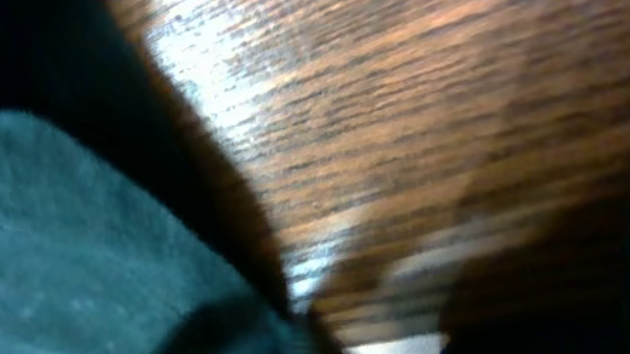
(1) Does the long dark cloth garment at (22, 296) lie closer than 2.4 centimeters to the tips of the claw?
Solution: No.
